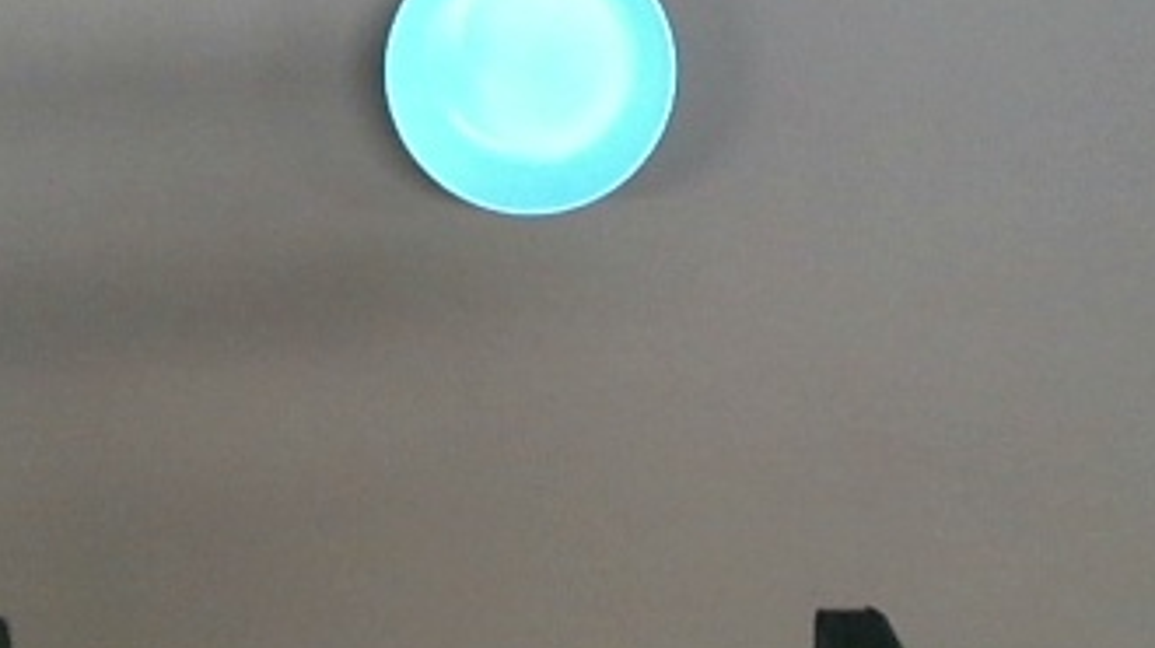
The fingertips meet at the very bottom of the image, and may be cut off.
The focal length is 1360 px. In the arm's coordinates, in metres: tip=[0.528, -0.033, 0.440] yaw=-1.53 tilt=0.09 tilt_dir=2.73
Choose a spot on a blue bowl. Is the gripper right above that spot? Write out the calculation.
Blue bowl: pixel (533, 47)
Going straight down, the gripper lands at: (509, 83)
Error right in the image ≈ 0.011 m
Error up in the image ≈ 0.016 m
Image right, in the arm's axes = (cos(yaw), sin(yaw)) = (cos(-1.53), sin(-1.53)) = (0.041, -0.999)
Image up, in the arm's axes = (-sin(yaw), cos(yaw)) = (0.999, 0.041)
Move = error right × image right + error up × image up = 0.011 × (0.041, -0.999) + 0.016 × (0.999, 0.041) = (0.016, -0.010) m
Goal = tip + move = (0.528, -0.033) + (0.016, -0.010) = (0.544, -0.043) m
Distance to move = √(0.016² + (-0.010)²) = 0.019 m
Lined up (within 0.02 m)? 0.019 < 0.02, so yes
